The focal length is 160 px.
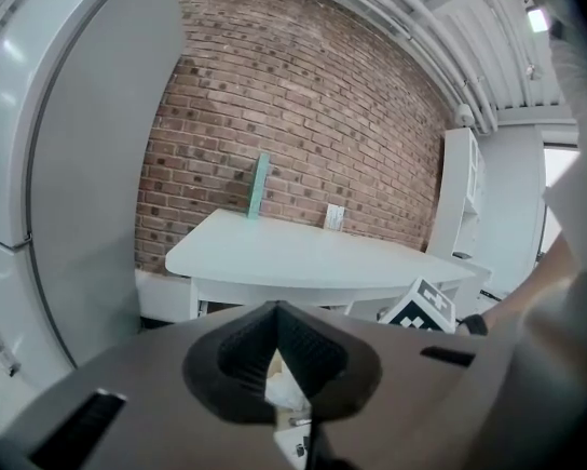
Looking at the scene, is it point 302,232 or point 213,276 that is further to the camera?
point 302,232

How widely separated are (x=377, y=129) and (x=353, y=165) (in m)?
0.335

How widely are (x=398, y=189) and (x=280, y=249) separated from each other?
1.146 meters

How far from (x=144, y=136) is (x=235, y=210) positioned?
49.5 centimetres

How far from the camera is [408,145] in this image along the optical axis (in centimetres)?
101.7

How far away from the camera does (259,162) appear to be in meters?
0.539

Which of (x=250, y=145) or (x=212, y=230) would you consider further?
(x=250, y=145)

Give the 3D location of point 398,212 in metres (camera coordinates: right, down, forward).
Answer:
(0.787, -0.159, 1.119)

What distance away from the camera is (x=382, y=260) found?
0.440 meters

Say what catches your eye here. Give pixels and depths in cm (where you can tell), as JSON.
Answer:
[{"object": "tall pale grey cabinet", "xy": [89, 164]}, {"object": "red-brick wall", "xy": [306, 110], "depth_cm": 69.8}]

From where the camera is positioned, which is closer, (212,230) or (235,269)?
(235,269)

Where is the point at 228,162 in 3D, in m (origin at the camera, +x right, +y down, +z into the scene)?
(-0.283, -0.319, 0.638)

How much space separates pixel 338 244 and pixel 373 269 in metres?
0.194

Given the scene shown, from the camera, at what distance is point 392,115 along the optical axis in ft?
2.952

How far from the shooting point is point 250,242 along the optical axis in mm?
306

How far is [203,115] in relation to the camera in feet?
1.763

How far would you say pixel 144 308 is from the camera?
24.64 inches

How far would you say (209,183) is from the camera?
63.1 cm
